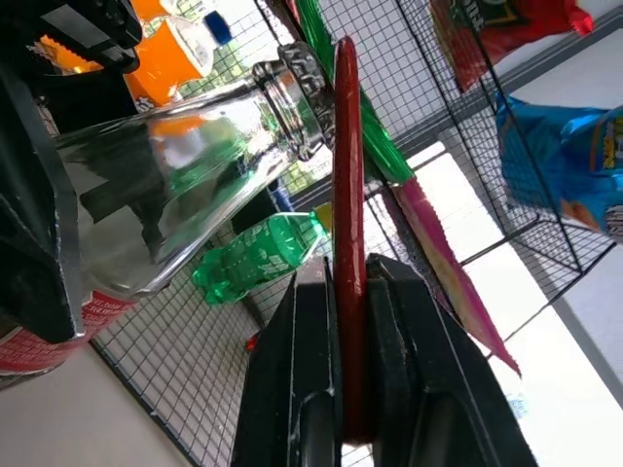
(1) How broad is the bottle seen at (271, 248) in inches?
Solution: 2.3
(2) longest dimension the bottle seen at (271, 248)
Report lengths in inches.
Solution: 5.6
